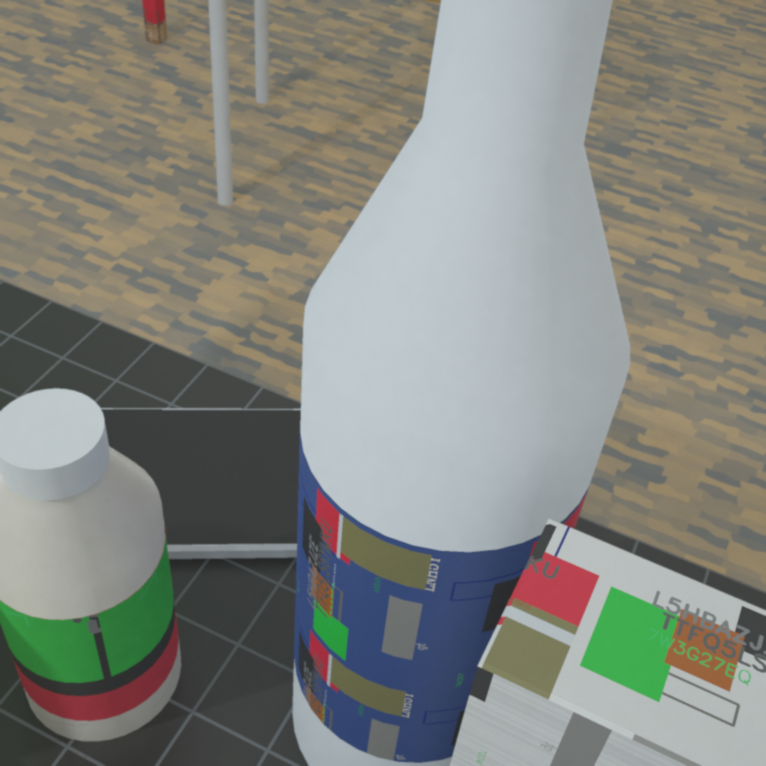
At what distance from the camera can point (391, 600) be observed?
0.251 m

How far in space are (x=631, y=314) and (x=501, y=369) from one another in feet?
5.234

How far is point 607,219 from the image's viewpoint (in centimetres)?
193.7

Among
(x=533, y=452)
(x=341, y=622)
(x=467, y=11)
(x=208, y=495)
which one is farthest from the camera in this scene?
(x=208, y=495)

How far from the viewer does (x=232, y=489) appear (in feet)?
1.377

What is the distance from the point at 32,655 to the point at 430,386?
0.592 feet

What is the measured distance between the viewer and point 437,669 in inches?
10.63

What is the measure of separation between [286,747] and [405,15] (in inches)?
93.93

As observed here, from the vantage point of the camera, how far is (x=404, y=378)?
0.673ft

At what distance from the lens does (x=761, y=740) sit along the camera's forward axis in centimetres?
17.3

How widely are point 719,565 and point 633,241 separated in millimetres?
732

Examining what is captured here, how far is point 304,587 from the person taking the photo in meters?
0.284

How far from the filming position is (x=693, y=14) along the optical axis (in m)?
2.634

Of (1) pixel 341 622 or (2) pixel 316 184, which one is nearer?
(1) pixel 341 622

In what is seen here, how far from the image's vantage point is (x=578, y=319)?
0.670 ft

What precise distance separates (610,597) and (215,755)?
0.676ft

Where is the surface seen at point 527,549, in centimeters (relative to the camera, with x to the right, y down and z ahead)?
(3.4, 4.0, 23.9)

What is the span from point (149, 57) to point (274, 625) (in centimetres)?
209.1

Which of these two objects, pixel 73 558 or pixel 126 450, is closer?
pixel 73 558

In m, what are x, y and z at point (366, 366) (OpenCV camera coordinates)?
(-0.003, -0.003, 0.209)

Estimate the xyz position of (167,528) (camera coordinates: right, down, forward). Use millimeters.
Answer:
(-86, 58, 404)

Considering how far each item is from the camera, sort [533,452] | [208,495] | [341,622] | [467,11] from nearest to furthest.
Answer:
[467,11]
[533,452]
[341,622]
[208,495]
